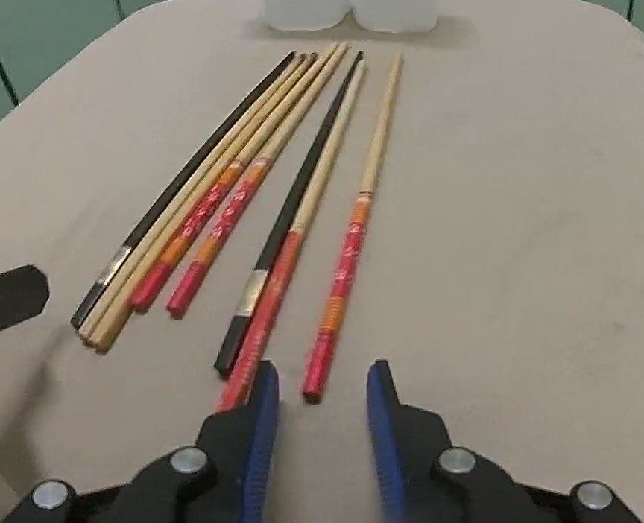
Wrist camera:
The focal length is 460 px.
Find the real distance, not the image one, between point (x=411, y=450) and point (x=109, y=237).
1. 172 millimeters
2. 119 millimeters
3. 358 millimeters
4. 248 millimeters
1
In this photo, does point (x=109, y=237) lie less than 80 millimeters from the point the shot was taken from?
1. Yes
2. No
2
Which is nearer to us in this shot, point (x=562, y=26) or point (x=623, y=349)?
1. point (x=623, y=349)
2. point (x=562, y=26)
1
hey which is further back, point (x=507, y=425) or point (x=411, y=450)
1. point (x=411, y=450)
2. point (x=507, y=425)
2
Depth reading at point (x=455, y=482)?
1. 145 millimeters
2. 72 millimeters
2
How far away does point (x=365, y=103) sit from the point where this was shot?
1. 371 millimeters
2. 248 millimeters
3. 555 millimeters
4. 830 millimeters
2
Find the real distance, not the image one, between point (x=507, y=425) and point (x=365, y=103).
1. 189 millimeters
2. 89 millimeters
1
